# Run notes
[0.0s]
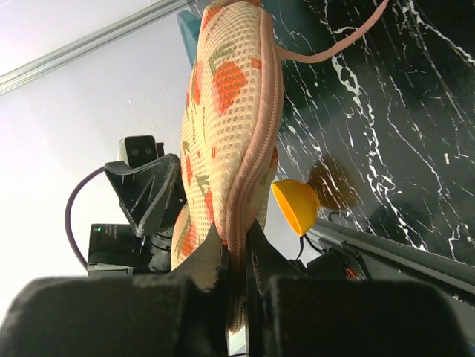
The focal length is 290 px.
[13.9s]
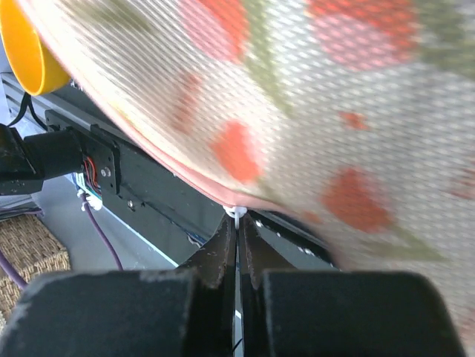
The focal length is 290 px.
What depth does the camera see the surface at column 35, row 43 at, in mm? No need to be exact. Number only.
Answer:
362
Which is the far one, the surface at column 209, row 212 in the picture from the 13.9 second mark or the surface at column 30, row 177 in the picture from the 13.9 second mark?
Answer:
surface at column 30, row 177 in the picture from the 13.9 second mark
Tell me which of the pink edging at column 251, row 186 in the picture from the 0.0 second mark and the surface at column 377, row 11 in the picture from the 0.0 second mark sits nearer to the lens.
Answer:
pink edging at column 251, row 186 in the picture from the 0.0 second mark
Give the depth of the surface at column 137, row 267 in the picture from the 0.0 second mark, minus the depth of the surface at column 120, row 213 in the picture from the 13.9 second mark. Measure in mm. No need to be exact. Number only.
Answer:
-65
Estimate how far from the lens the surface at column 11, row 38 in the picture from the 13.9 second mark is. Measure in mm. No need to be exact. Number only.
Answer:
354
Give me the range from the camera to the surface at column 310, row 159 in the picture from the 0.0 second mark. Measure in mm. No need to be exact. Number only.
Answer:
461
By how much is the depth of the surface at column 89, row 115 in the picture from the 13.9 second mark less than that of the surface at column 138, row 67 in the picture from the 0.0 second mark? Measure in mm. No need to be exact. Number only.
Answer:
436
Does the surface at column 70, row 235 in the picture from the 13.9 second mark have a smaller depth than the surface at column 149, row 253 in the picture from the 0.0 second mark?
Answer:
No
